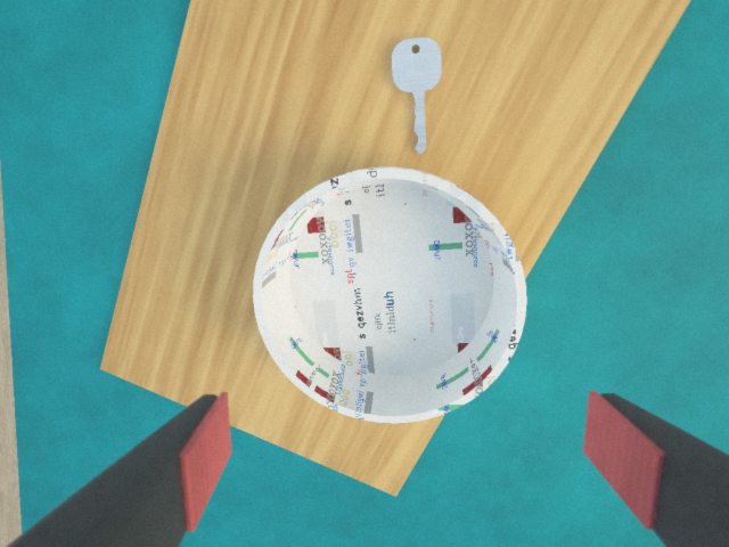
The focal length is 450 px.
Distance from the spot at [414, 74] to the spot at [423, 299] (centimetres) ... 12
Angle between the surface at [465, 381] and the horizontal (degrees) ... 85
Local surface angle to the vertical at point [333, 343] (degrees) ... 90
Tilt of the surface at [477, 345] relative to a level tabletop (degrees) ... 70
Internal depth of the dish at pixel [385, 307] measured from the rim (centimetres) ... 3
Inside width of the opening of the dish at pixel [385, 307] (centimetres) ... 13
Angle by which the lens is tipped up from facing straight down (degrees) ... 19
